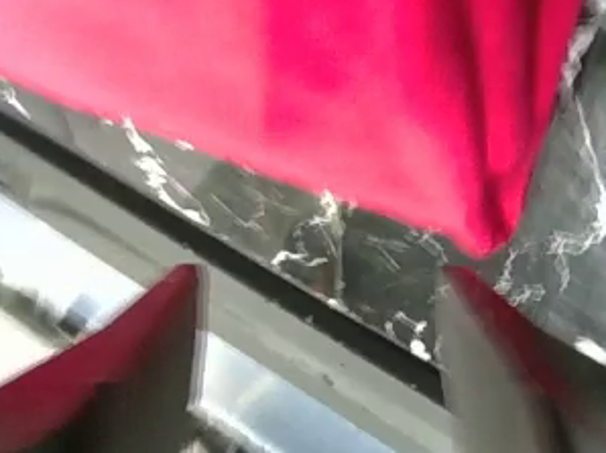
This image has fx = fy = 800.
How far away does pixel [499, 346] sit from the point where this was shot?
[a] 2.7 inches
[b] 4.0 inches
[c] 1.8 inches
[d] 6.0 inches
[b] 4.0 inches
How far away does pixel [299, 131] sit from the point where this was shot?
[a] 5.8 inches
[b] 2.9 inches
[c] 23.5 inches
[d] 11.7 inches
[a] 5.8 inches
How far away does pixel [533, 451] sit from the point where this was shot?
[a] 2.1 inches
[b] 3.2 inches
[b] 3.2 inches
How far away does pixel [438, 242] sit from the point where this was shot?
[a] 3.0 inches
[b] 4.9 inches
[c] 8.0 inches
[c] 8.0 inches
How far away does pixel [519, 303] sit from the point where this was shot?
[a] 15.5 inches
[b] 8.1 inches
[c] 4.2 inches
[b] 8.1 inches
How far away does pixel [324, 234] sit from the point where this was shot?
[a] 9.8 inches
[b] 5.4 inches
[a] 9.8 inches
